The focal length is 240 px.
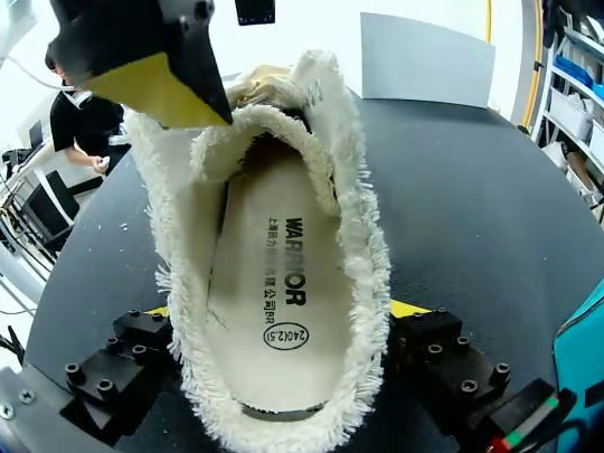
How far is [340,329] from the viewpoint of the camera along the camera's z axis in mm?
82

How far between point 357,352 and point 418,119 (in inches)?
11.90

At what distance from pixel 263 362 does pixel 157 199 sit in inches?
2.75

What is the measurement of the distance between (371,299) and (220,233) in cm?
7.5

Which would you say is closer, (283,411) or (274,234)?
(283,411)

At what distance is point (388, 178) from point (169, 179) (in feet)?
0.527

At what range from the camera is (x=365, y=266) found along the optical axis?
7.1 cm

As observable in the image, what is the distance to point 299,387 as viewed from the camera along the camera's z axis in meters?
0.068

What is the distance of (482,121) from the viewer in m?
0.274

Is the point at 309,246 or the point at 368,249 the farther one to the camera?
the point at 309,246

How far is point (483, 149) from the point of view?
0.213 m

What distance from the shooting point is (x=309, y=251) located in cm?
10.2

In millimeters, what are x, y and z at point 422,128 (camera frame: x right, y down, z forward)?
(149, -118, 245)

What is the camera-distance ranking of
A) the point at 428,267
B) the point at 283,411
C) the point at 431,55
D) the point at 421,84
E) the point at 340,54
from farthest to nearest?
the point at 340,54 > the point at 421,84 > the point at 431,55 > the point at 428,267 > the point at 283,411

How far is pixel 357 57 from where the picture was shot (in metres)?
0.291

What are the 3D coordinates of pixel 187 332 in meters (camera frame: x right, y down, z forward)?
(-0.036, 0.034, 0.063)

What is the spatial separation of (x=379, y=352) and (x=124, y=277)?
0.532ft

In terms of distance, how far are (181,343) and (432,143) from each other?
0.272 m

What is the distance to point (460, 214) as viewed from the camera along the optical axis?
0.150 meters

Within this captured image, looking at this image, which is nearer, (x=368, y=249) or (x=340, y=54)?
(x=368, y=249)

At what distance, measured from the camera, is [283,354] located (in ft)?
0.255

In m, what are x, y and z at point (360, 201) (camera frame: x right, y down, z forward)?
(0.019, -0.008, 0.073)

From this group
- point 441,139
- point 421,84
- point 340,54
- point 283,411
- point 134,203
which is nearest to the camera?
point 283,411
